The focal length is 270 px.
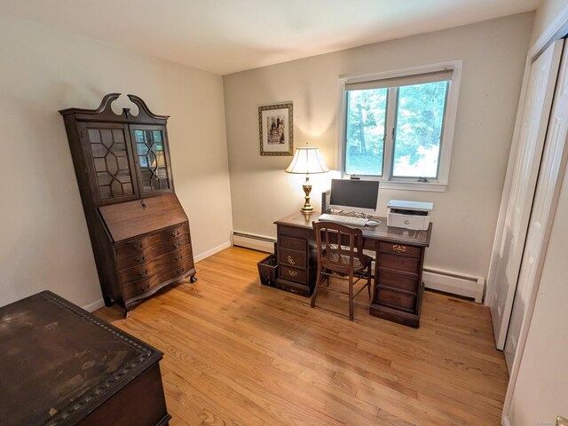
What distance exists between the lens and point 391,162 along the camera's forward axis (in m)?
2.63

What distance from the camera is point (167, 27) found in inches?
80.5

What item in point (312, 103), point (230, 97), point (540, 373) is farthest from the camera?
point (230, 97)

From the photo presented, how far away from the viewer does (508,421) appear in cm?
133

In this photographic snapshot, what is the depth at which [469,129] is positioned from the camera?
2250mm

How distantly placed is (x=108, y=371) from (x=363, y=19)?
262 centimetres

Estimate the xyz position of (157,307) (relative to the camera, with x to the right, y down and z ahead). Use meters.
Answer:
(-1.18, 0.88, 2.49)

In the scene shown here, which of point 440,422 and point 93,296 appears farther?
point 93,296

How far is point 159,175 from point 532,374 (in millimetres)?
2940

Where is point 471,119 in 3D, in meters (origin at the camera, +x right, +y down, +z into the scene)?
(1.56, -0.78, 2.22)

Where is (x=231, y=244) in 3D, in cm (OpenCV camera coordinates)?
(-78, 47, 397)

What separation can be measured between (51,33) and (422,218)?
318cm

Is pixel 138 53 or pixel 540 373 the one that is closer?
pixel 540 373

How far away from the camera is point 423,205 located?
87.0 inches

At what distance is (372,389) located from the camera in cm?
163

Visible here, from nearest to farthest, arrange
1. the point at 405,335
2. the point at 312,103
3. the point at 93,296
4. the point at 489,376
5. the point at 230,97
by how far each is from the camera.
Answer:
the point at 489,376
the point at 405,335
the point at 93,296
the point at 312,103
the point at 230,97

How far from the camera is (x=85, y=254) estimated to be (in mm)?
2373

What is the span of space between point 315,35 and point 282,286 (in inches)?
91.3

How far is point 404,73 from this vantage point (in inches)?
93.7

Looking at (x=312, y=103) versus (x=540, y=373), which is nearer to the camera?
(x=540, y=373)

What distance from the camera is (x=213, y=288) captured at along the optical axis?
2.80m

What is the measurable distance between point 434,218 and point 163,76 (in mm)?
3064

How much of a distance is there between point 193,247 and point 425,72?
3063 millimetres
